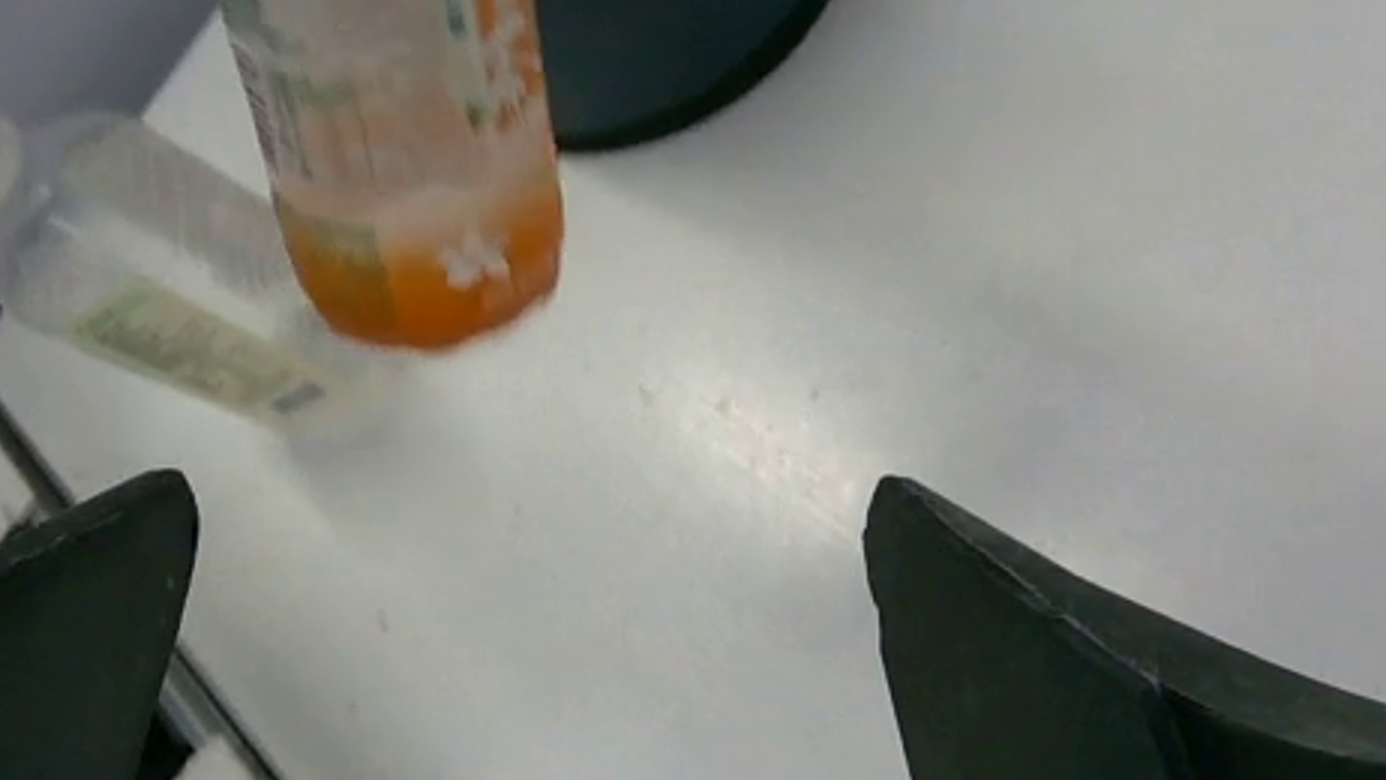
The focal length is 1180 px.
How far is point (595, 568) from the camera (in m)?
0.497
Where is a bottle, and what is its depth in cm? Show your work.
Pixel: (118, 247)
Edges: (96, 353), (190, 154)
Span in pixels = sqrt((190 - 96)**2 + (353 - 154)**2) = 220 px
True span ~ 9.1 cm
Depth = focal length * true span / span in pixels = 1180 * 9.1 / 220 = 48.8 cm
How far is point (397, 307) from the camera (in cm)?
24.4
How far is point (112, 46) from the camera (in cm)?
77.9
